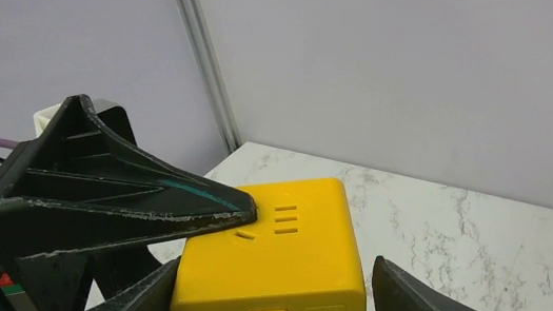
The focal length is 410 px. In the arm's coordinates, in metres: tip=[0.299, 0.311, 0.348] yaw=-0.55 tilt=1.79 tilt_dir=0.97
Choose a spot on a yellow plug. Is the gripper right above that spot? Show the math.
Yellow plug: at (269, 302)
Where the gripper would land: (279, 270)
Offset right in the picture ≈ 0.000 m
Offset up in the picture ≈ -0.027 m
Picture right, in the arm's axes = (cos(yaw), sin(yaw)) = (cos(-0.55), sin(-0.55)) = (0.853, -0.523)
Picture up, in the arm's axes = (-sin(yaw), cos(yaw)) = (0.523, 0.853)
Move = offset right × picture right + offset up × picture up = 0.000 × (0.853, -0.523) + (-0.027) × (0.523, 0.853) = (-0.014, -0.023) m
New position = tip + move = (0.299, 0.311) + (-0.014, -0.023) = (0.285, 0.288) m
Length of the move = √((-0.014)² + (-0.023)²) = 0.027 m
Lined up (within 0.02 m)? 0.027 ≥ 0.02, so no
